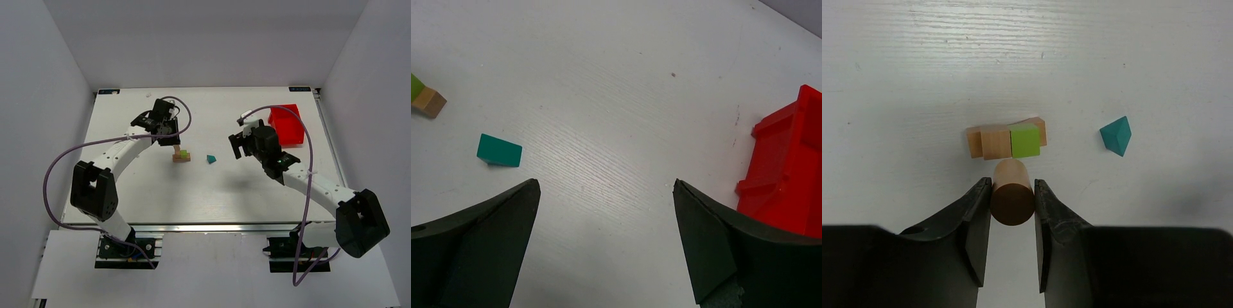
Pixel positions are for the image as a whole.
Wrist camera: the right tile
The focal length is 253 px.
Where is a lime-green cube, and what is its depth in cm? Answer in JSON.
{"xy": [1025, 142], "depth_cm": 21.9}
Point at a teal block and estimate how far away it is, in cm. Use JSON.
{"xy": [1116, 136], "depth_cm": 26.0}
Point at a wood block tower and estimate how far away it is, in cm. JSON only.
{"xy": [1006, 142], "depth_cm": 21.6}
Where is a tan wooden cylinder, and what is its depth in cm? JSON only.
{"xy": [1012, 193], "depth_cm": 12.5}
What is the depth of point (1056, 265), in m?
0.030
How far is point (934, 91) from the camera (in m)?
0.237
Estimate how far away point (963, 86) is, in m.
0.241
